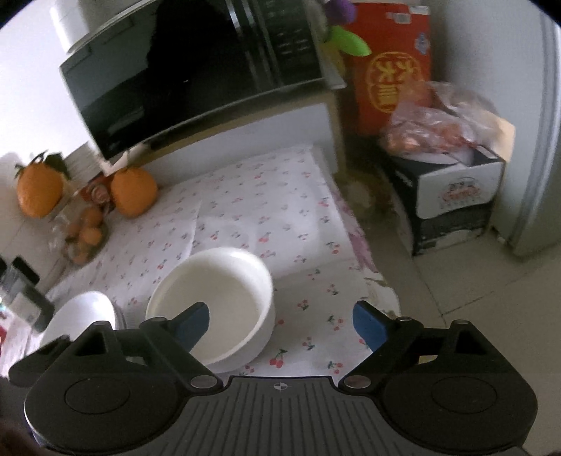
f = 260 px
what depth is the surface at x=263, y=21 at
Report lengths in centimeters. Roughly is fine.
30
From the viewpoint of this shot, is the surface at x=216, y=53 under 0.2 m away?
no
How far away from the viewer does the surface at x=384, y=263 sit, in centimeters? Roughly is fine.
62
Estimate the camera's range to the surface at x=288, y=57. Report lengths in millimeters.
347
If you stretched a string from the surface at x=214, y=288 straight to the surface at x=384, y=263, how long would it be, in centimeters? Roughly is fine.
50
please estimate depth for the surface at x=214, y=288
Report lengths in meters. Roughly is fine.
0.24
